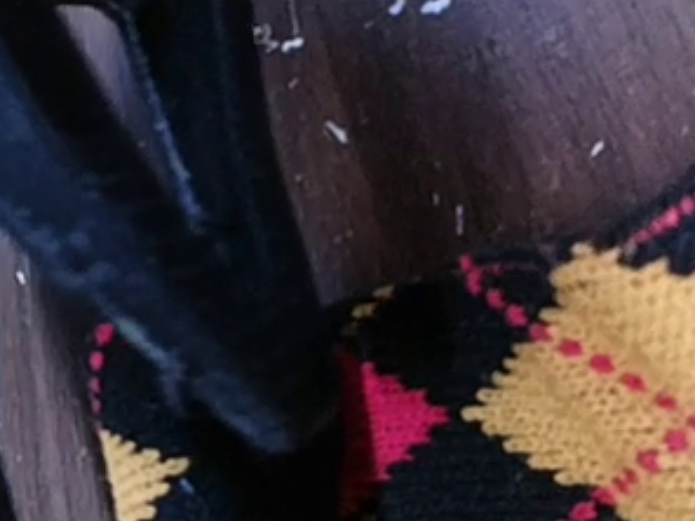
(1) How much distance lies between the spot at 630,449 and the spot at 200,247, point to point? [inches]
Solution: roughly 1.7 inches
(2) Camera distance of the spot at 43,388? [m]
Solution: Roughly 0.152 metres from the viewpoint.
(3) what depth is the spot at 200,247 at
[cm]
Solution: I'd estimate 7.1 centimetres.
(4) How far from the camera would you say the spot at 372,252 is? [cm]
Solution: The camera is 10.9 centimetres from the spot at 372,252.
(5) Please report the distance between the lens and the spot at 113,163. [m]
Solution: 0.065 metres from the camera.
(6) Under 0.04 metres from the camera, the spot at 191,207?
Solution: no
